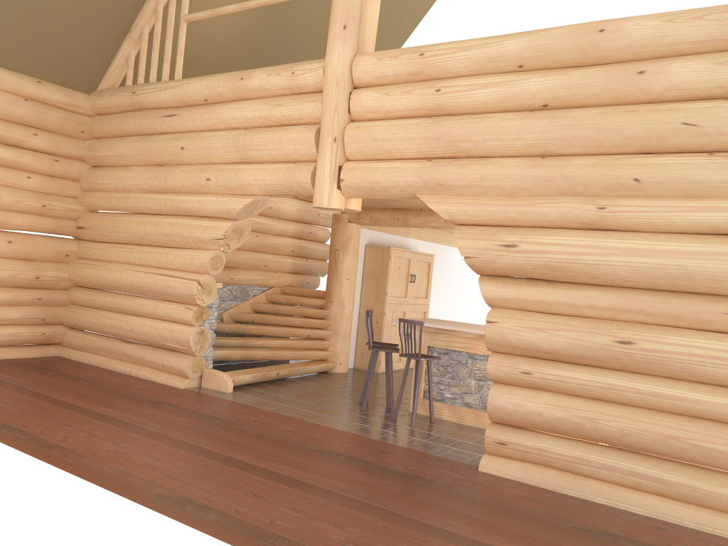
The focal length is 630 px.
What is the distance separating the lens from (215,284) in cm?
910

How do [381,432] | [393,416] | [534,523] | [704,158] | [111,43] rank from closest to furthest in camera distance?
1. [534,523]
2. [704,158]
3. [381,432]
4. [393,416]
5. [111,43]

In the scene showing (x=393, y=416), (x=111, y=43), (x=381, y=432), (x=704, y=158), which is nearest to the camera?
(x=704, y=158)

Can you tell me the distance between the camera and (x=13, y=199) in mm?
9616

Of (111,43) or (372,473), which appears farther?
(111,43)

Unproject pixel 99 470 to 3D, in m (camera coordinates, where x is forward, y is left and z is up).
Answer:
(5.26, 2.21, -1.65)

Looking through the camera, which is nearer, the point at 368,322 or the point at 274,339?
the point at 368,322

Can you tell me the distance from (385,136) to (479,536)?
14.4 ft

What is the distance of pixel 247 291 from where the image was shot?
1157 centimetres

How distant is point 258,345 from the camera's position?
419 inches

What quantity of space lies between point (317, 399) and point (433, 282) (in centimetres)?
645

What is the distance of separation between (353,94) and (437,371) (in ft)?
12.5

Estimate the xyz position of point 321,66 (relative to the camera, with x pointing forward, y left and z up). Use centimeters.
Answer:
(785, 53, 257)

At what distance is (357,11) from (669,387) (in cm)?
542

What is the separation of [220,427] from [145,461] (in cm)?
141

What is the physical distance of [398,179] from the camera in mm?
7092

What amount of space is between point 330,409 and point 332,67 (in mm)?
4381

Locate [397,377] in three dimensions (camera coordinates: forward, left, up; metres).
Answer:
(11.67, -0.61, -1.93)

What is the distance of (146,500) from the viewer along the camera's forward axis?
15.5 ft

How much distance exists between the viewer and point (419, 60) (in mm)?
7066

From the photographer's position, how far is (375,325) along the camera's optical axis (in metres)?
12.1

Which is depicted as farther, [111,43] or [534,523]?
[111,43]

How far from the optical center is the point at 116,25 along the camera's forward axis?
393 inches
